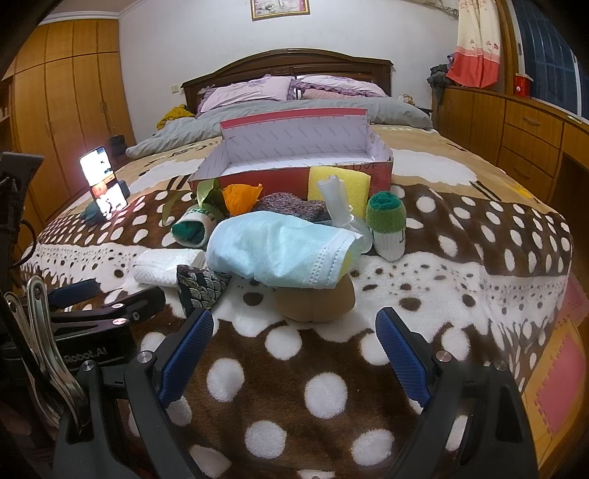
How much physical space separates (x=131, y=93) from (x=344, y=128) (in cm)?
299.0

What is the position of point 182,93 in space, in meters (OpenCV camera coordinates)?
(-1.228, -1.671, 1.818)

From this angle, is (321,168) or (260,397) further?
(321,168)

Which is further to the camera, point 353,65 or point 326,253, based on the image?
point 353,65

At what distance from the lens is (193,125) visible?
1.05m

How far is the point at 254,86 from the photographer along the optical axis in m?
1.32

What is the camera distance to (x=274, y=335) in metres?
0.15

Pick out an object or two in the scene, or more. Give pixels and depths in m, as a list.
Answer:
- light blue face mask (280, 254): 0.144 m
- open red shoebox (295, 147): 0.401 m

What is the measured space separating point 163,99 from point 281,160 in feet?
8.38

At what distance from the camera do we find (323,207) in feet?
0.67

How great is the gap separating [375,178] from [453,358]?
0.24m

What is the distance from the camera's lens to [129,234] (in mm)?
279

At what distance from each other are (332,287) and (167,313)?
14.3 centimetres

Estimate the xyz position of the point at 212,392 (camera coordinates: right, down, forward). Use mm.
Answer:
(-53, 93, 118)

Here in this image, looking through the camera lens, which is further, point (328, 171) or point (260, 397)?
point (328, 171)

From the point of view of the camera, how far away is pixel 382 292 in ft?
0.56

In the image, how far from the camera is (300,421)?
104 mm

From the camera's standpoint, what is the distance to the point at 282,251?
0.15 metres
